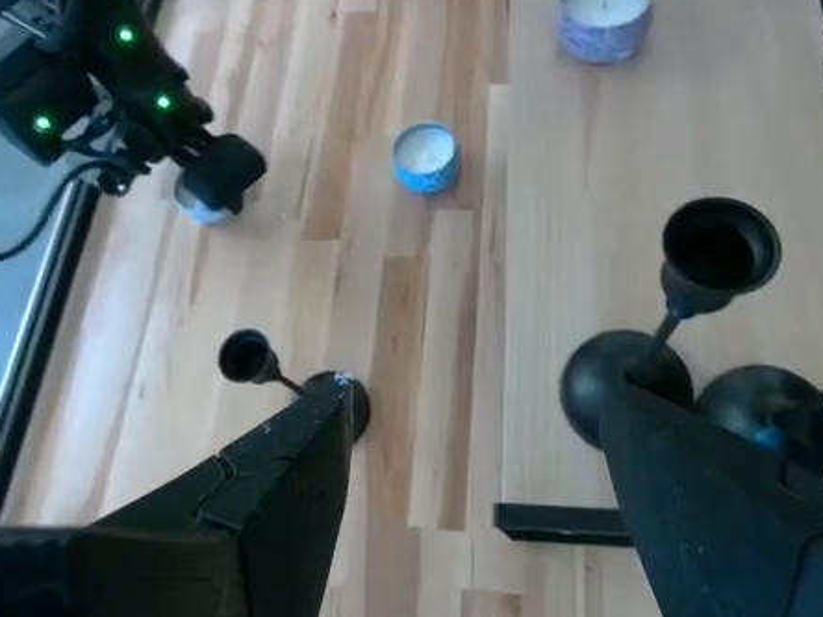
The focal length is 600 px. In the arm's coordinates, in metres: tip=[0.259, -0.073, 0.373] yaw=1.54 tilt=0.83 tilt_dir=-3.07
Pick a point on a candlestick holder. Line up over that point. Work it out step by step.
Candlestick holder: pixel (721, 243)
Spot straight below the gripper: (494, 572)
Offset right in the picture ~ 0.074 m
Offset up in the picture ~ 0.067 m
Picture right, in the arm's axes = (cos(yaw), sin(yaw)) = (cos(1.54), sin(1.54)) = (0.031, 1.000)
Picture up, in the arm's axes = (-sin(yaw), cos(yaw)) = (-1.000, 0.031)
Move = offset right * picture right + offset up * picture up = 0.074 * (0.031, 1.000) + 0.067 * (-1.000, 0.031) = (-0.065, 0.076) m
New position = tip + move = (0.259, -0.073) + (-0.065, 0.076) = (0.194, 0.003) m
Distance to move = sqrt((-0.065)**2 + 0.076**2) = 0.100 m
Lined up to begin with (within 0.02 m)? 0.100 >= 0.02, so no
